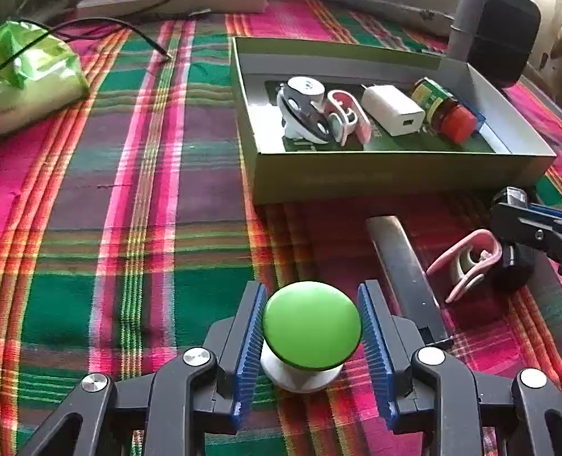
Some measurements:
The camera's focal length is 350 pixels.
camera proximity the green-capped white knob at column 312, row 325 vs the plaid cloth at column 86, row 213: the green-capped white knob
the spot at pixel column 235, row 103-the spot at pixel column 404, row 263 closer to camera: the spot at pixel column 404, row 263
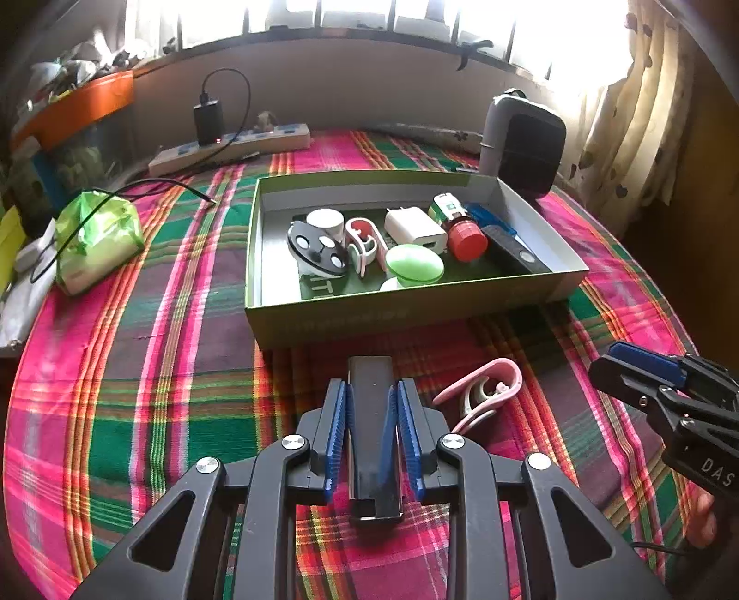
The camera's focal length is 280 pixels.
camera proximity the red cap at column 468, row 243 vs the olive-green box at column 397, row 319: the olive-green box
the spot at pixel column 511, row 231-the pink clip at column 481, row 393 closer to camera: the pink clip at column 481, row 393
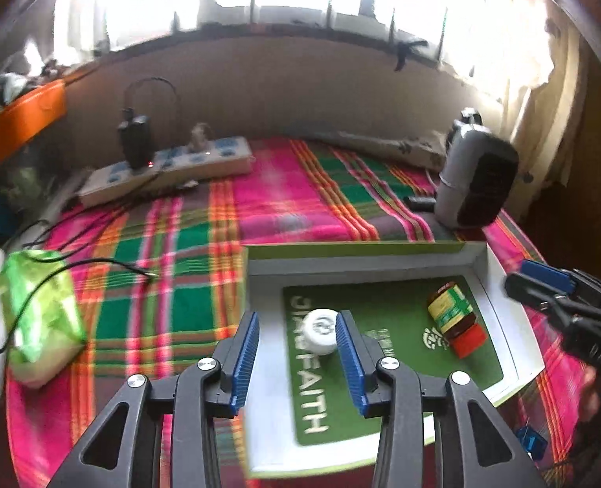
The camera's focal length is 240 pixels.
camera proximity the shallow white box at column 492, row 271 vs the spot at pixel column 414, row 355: the spot at pixel column 414, row 355
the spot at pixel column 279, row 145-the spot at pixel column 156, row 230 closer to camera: the spot at pixel column 156, row 230
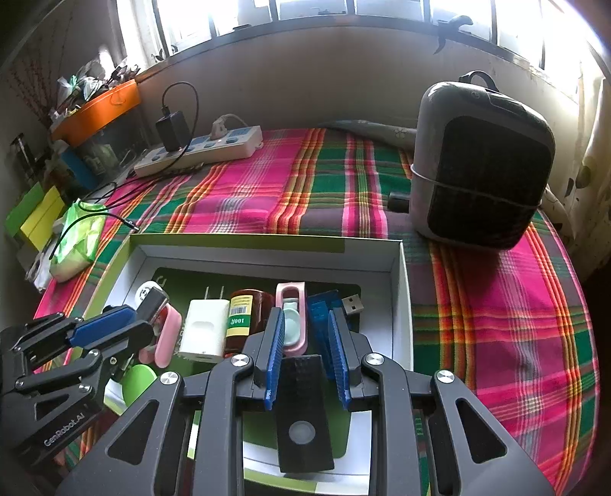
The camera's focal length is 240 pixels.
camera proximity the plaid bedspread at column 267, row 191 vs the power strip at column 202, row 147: the plaid bedspread
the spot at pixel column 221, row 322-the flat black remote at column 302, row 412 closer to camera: the flat black remote at column 302, row 412
